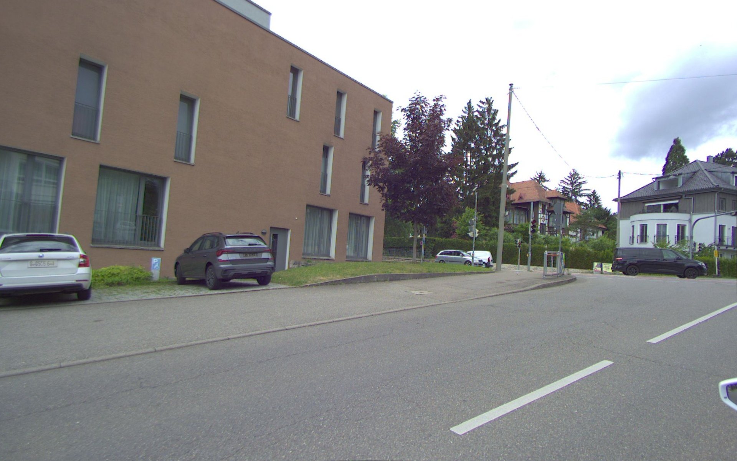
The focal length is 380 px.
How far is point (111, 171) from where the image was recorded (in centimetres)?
1330

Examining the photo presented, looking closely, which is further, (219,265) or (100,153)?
(100,153)

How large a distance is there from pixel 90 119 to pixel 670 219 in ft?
188

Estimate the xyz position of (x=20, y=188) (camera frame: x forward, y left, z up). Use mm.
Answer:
(11396, 10581, 1295)

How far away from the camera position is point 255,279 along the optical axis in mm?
11888

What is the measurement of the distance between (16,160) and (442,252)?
27.8m

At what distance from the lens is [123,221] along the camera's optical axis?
13.5 m

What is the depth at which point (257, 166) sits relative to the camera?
55.8ft

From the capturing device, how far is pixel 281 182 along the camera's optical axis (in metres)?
18.0

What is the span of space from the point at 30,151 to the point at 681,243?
5634 centimetres

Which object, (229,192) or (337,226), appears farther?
(337,226)

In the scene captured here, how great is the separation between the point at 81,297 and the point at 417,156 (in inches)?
502

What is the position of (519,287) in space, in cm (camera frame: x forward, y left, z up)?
(1235, -485, -169)

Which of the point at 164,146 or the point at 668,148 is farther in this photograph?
the point at 668,148

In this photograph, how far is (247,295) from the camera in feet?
29.7

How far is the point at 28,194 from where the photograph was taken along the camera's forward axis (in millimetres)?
11686

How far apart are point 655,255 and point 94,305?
98.9ft

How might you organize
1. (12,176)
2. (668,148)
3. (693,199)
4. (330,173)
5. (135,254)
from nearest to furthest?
(12,176), (135,254), (330,173), (693,199), (668,148)

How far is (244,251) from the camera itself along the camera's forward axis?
10.4 meters

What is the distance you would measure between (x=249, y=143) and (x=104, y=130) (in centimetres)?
542

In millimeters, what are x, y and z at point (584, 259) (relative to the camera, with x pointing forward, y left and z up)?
(39490, -22314, -2631)

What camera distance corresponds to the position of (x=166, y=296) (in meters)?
8.56

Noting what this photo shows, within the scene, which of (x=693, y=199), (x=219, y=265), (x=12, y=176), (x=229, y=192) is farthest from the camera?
(x=693, y=199)
